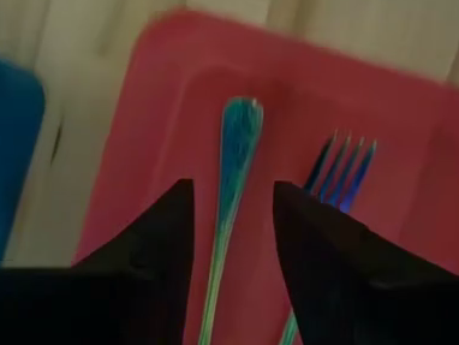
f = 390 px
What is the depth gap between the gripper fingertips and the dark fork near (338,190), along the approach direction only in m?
0.078
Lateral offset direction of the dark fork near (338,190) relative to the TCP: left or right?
right
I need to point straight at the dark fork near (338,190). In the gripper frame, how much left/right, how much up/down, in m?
0.055 right; 0.038 down
